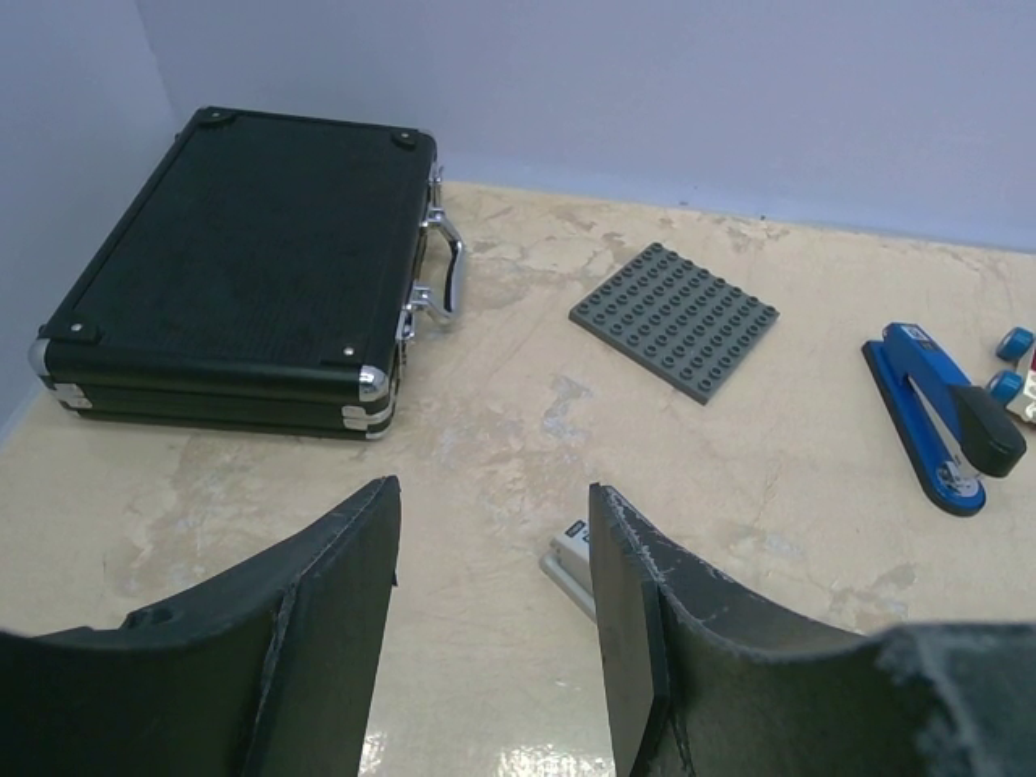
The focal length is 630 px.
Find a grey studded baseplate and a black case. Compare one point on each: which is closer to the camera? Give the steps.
Grey studded baseplate: pixel (664, 311), depth: about 50.7 cm
Black case: pixel (250, 298), depth: about 39.8 cm
Compare the depths: 39.8 < 50.7
Closer to the camera: black case
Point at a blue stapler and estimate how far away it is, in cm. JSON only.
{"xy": [959, 436], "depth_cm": 41.2}
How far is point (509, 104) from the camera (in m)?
0.58
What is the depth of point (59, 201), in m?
0.46
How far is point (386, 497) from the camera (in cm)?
13.0
